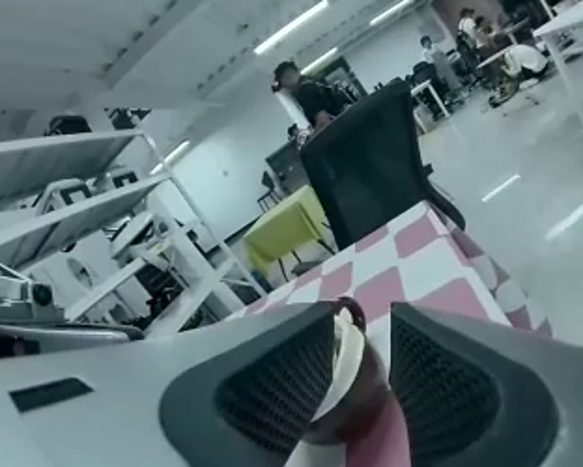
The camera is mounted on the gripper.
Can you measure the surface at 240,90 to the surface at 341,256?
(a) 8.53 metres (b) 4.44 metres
(b) 4.44 metres
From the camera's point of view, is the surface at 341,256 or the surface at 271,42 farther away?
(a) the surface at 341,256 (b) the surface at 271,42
(b) the surface at 271,42
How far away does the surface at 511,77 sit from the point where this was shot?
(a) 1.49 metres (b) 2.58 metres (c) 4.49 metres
(b) 2.58 metres
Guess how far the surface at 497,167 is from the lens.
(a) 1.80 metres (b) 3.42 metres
(a) 1.80 metres
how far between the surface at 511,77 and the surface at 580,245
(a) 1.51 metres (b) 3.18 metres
(b) 3.18 metres
